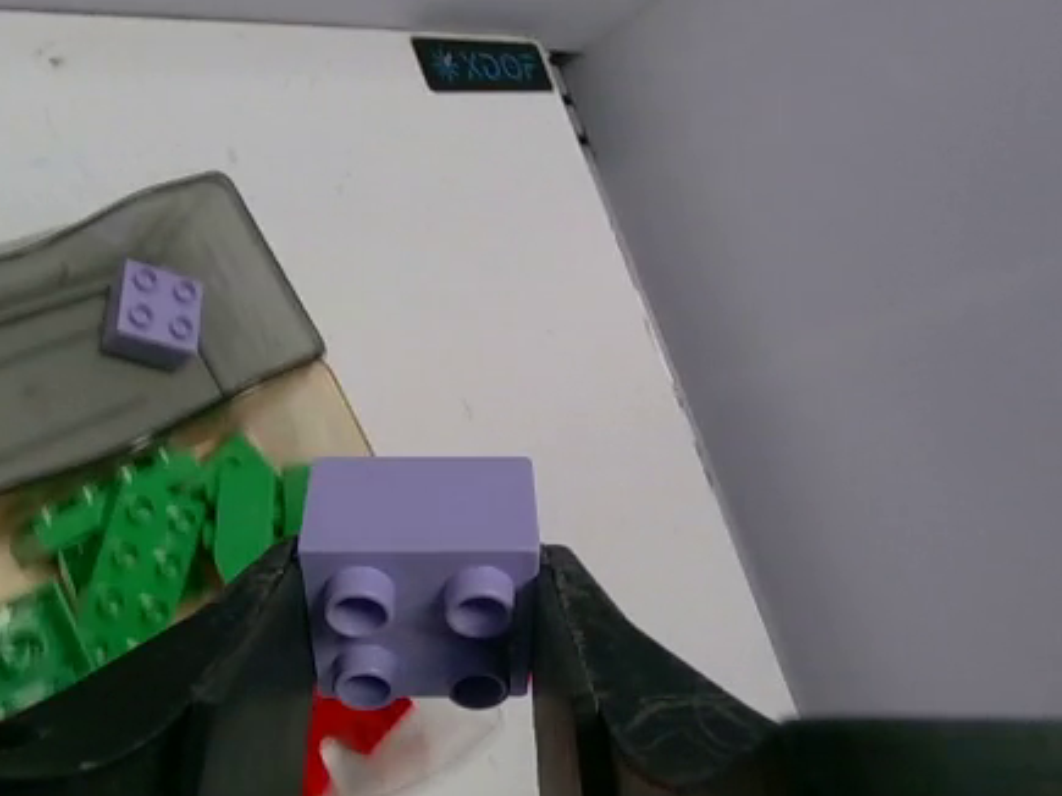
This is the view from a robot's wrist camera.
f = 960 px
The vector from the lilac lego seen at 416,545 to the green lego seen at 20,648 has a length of 20.4 centimeters.
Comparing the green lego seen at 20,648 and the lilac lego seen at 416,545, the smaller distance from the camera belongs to the lilac lego.
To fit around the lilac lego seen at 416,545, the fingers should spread 3.1 centimeters.
